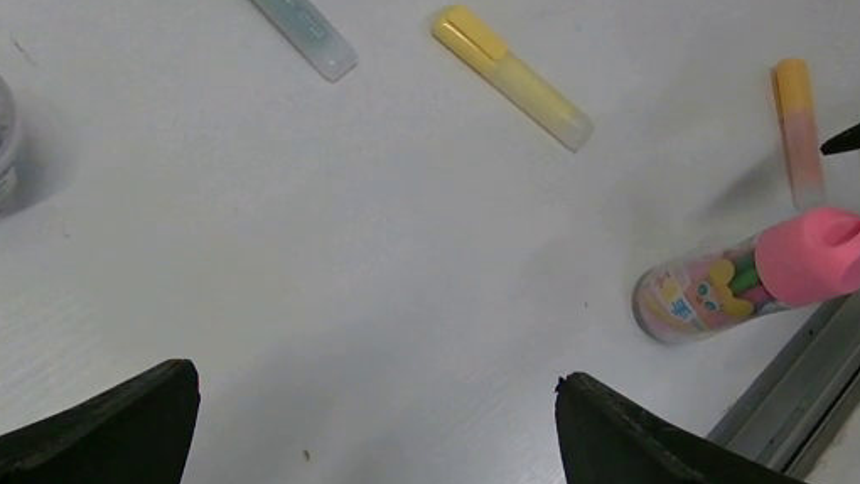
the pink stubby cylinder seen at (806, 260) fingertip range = 9.5 inches
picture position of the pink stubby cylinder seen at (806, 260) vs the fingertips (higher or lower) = higher
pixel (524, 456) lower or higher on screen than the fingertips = lower
